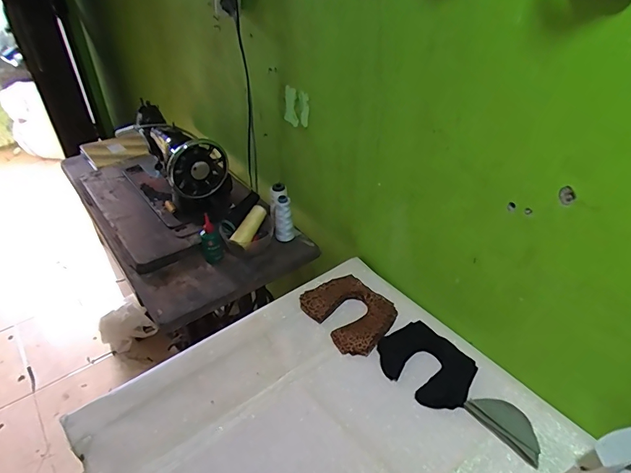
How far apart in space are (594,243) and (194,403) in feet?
2.03

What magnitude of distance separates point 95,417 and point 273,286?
585mm

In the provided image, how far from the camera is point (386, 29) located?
0.64 metres

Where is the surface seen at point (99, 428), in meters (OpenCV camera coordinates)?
(-0.326, 0.290, 0.627)

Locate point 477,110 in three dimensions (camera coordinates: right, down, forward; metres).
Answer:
(0.225, -0.175, 0.575)

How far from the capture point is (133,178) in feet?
3.92

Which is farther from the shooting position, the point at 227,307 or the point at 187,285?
the point at 227,307

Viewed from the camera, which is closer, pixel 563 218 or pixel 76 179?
pixel 563 218

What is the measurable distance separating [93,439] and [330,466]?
0.35 metres

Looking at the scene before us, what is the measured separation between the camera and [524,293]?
62.4cm

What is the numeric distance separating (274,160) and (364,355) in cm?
55.9

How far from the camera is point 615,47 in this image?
421 mm

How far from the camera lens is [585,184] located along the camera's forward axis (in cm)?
49.6

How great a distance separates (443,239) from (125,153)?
3.486 feet

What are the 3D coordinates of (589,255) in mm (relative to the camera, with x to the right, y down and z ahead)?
(352, 24, 531)

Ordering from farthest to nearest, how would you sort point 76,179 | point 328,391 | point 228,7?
point 76,179 → point 228,7 → point 328,391

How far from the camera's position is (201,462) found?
588mm

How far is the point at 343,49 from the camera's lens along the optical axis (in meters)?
0.74

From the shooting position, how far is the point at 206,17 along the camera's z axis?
1008 millimetres

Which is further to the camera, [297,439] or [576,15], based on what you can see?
[297,439]

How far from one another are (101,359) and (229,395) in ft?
3.65

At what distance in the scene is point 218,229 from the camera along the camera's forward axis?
930 millimetres

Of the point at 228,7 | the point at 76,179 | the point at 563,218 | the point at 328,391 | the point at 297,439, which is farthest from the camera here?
the point at 76,179
